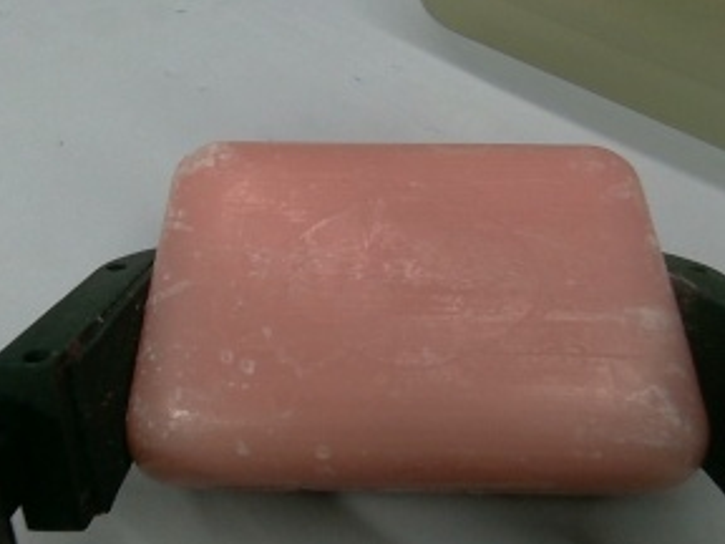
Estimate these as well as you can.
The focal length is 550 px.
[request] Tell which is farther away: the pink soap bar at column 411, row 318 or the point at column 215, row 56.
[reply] point at column 215, row 56
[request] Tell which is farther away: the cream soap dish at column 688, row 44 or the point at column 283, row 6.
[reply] point at column 283, row 6
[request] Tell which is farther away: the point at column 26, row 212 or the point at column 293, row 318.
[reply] point at column 26, row 212
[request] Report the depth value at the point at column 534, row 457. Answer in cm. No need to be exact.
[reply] 6
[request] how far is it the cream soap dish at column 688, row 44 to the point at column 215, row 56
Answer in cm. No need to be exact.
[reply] 11
